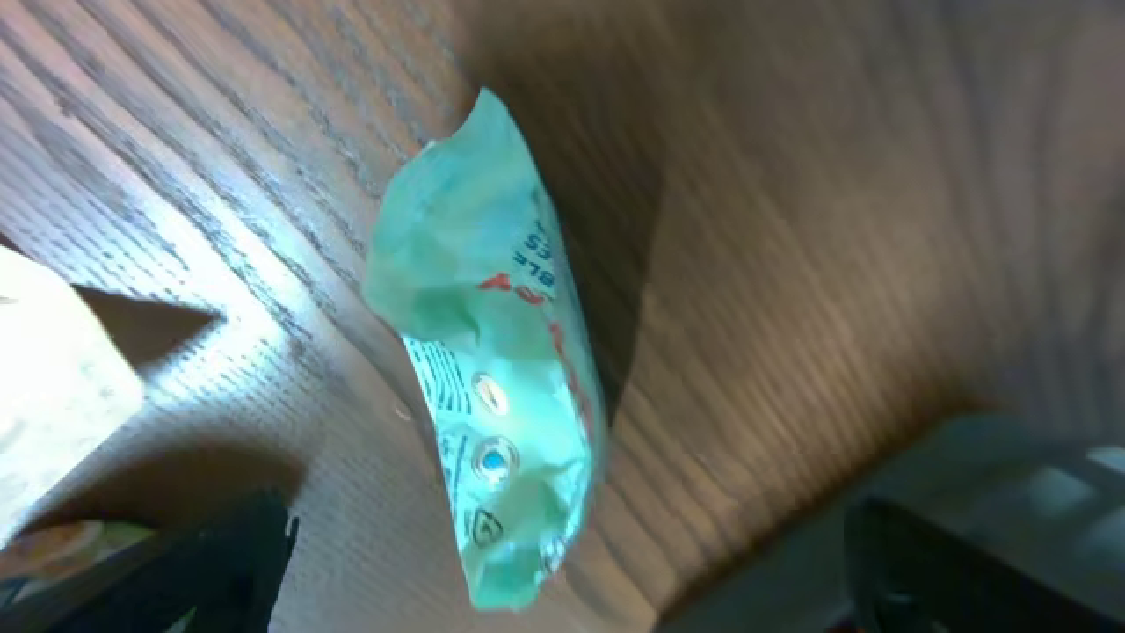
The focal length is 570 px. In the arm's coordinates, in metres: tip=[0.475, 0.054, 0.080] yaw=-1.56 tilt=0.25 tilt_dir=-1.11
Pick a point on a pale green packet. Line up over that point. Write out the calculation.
Pale green packet: at (493, 405)
Going straight down, the gripper lands at: (522, 402)
Gap right in the image ~ -0.006 m
Gap up in the image ~ -0.007 m
Image right, in the arm's axes = (cos(yaw), sin(yaw)) = (cos(-1.56), sin(-1.56)) = (0.011, -1.000)
Image up, in the arm's axes = (-sin(yaw), cos(yaw)) = (1.000, 0.011)
Move = gap right * image right + gap up * image up = -0.006 * (0.011, -1.000) + (-0.007) * (1.000, 0.011) = (-0.007, 0.006) m
Target = tip + move = (0.475, 0.054) + (-0.007, 0.006) = (0.468, 0.060) m
Distance to move = sqrt((-0.007)**2 + 0.006**2) = 0.009 m
Lined up before moving (within 0.02 m)? 0.009 < 0.02, so yes
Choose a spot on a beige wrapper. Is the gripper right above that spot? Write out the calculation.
Beige wrapper: at (55, 405)
Going straight down, the gripper lands at: (522, 402)
Gap right in the image ~ -0.112 m
Gap up in the image ~ -0.006 m
Image right, in the arm's axes = (cos(yaw), sin(yaw)) = (cos(-1.56), sin(-1.56)) = (0.011, -1.000)
Image up, in the arm's axes = (-sin(yaw), cos(yaw)) = (1.000, 0.011)
Move = gap right * image right + gap up * image up = -0.112 * (0.011, -1.000) + (-0.006) * (1.000, 0.011) = (-0.007, 0.112) m
Target = tip + move = (0.475, 0.054) + (-0.007, 0.112) = (0.468, 0.166) m
Distance to move = sqrt((-0.007)**2 + 0.112**2) = 0.112 m
Lined up (within 0.02 m)? 0.112 >= 0.02, so no
